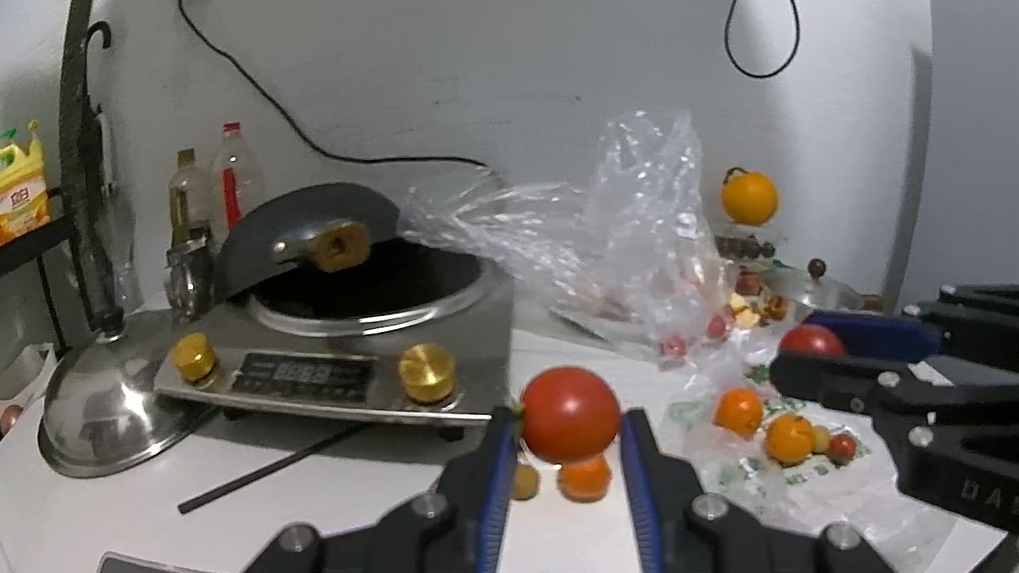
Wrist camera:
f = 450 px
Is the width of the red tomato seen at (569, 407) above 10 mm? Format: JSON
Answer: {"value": true}
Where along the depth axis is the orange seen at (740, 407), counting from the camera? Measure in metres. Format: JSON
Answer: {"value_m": 0.358}
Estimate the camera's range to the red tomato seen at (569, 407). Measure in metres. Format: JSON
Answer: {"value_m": 0.110}
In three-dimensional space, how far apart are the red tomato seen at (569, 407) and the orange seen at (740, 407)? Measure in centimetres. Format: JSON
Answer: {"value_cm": 29.6}
